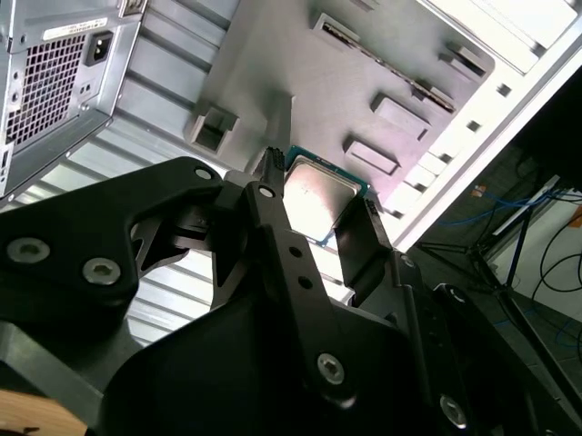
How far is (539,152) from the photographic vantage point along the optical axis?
1.14 metres

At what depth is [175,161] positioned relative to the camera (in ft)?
0.35

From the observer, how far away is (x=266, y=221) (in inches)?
3.86

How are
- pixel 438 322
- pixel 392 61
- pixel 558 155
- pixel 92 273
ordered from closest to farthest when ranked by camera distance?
pixel 92 273, pixel 438 322, pixel 392 61, pixel 558 155

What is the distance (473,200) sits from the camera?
1380mm

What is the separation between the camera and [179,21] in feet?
0.99

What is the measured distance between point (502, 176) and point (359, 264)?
1.42 m

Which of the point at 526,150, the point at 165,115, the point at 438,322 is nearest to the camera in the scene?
the point at 438,322

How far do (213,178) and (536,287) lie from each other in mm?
1708

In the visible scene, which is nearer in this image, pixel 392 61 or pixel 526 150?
pixel 392 61

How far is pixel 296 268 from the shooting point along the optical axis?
8.4 centimetres

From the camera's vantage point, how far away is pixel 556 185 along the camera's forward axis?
1050 millimetres

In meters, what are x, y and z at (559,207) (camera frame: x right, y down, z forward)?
(0.932, -0.029, 1.230)

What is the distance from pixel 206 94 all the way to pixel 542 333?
80.72 inches

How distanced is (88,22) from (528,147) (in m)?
1.35

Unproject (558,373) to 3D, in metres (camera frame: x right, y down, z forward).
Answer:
(0.729, 0.429, 0.966)

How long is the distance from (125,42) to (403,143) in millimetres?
267

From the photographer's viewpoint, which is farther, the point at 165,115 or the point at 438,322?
the point at 165,115

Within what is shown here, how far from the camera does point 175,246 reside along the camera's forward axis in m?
0.11

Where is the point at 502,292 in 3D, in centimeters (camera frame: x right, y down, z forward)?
(67.8, 24.6, 113.9)

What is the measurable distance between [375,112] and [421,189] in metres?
0.11

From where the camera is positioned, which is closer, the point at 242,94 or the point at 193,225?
the point at 193,225

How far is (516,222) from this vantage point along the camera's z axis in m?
1.14
